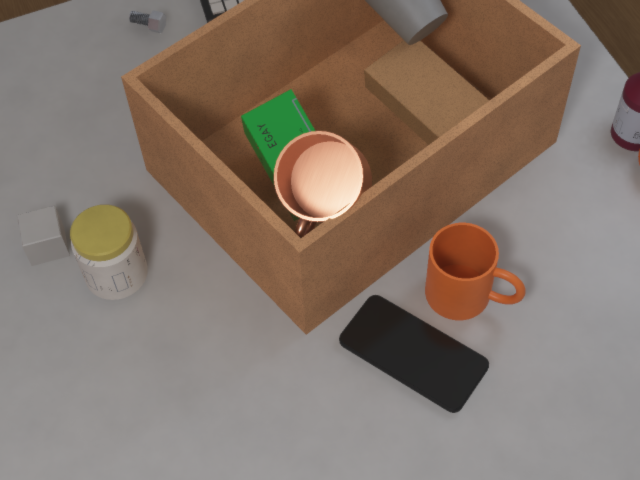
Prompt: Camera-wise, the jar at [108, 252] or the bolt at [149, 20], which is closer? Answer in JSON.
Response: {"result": "jar"}

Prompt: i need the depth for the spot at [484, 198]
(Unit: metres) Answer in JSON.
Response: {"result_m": 1.27}

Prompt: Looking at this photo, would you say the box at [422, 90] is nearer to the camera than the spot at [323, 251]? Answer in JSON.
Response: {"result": false}

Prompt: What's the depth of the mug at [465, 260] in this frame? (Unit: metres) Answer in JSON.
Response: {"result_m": 1.21}

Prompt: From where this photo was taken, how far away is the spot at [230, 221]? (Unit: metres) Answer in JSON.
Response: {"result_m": 1.16}

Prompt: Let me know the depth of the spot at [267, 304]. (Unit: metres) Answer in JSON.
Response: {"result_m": 1.20}

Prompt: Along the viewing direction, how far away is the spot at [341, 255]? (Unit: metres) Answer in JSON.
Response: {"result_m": 1.11}

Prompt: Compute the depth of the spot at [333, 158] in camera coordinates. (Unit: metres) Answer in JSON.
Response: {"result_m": 1.13}

